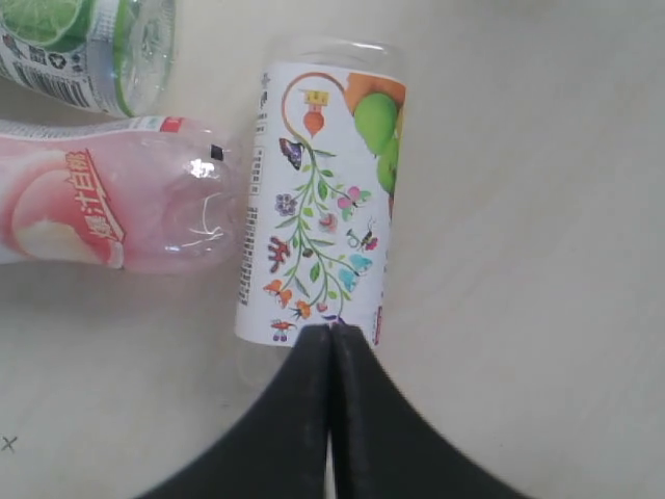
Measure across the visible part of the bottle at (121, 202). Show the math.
Physical size ≈ 5.7 cm
Edges: (121, 122), (121, 267)
Apparent size = 267 − 122 = 145 px
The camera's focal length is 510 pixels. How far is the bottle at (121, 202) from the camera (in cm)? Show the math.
Depth = focal length × physical size ÷ apparent size = 510 × 5.7 ÷ 145 = 20.0 cm
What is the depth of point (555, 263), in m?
0.272
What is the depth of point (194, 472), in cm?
6.3
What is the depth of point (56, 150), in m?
0.193
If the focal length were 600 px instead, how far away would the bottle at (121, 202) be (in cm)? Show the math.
Depth = focal length × physical size ÷ apparent size = 600 × 5.7 ÷ 145 = 23.6 cm
